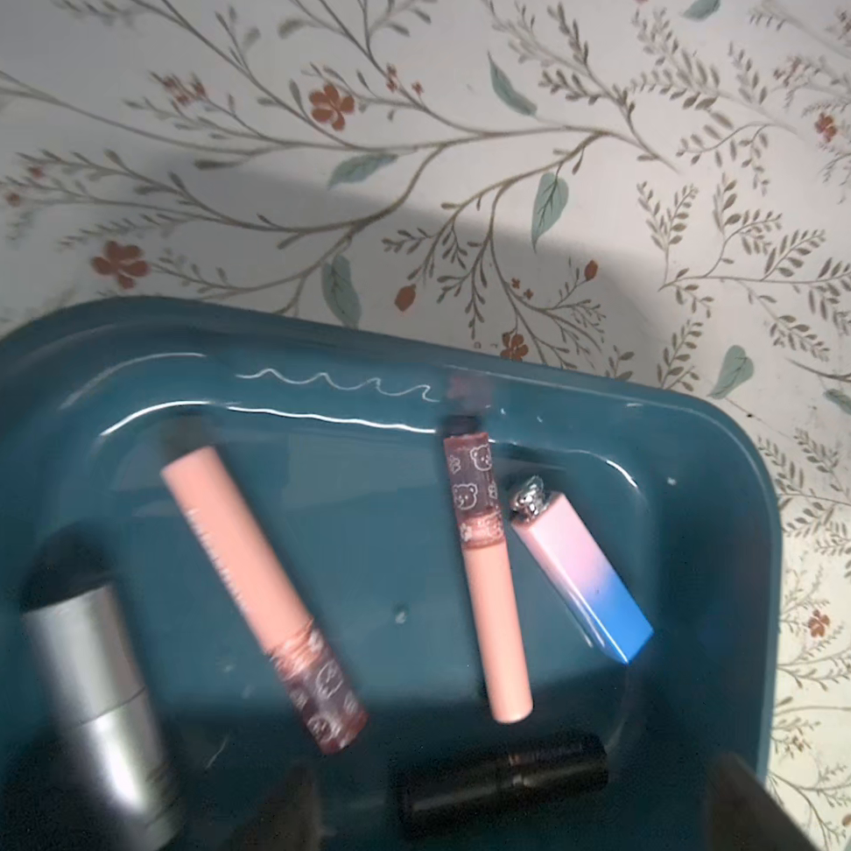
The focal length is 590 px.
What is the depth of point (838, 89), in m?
0.318
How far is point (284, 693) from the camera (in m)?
0.204
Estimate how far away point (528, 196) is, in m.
0.246
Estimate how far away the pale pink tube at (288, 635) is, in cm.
18.1
